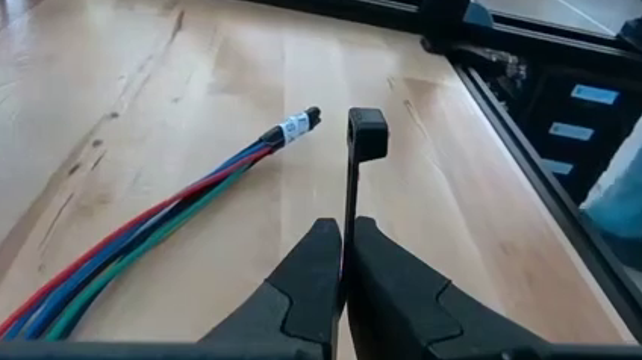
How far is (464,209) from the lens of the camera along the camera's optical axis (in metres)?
0.243

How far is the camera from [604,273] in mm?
227

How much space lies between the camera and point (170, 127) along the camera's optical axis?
0.241 metres

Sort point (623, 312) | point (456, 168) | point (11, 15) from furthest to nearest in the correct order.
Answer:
point (11, 15) > point (456, 168) > point (623, 312)

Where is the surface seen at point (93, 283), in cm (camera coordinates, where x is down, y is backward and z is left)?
(3.4, -15.6, 7.4)

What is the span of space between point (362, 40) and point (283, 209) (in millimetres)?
245

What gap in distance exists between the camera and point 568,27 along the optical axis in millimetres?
522

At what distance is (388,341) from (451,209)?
176 millimetres

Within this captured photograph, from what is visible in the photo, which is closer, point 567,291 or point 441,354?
point 441,354

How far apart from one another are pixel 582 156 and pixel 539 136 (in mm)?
55

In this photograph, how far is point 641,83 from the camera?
48.8 cm

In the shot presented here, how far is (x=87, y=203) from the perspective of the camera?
186 mm

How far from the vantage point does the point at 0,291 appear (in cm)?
14.8

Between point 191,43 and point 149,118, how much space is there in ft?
0.352

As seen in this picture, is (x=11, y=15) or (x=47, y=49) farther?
(x=11, y=15)

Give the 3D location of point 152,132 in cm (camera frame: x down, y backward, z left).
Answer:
(-2.3, -23.4, 8.3)

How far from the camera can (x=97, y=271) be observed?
159mm

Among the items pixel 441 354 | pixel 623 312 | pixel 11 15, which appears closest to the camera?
pixel 441 354

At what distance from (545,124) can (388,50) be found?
0.670 ft

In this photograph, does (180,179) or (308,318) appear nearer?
(308,318)

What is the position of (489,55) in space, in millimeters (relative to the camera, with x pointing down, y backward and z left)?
(-115, -453, -154)

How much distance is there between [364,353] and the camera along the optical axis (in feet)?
0.288

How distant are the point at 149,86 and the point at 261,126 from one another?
0.225 feet
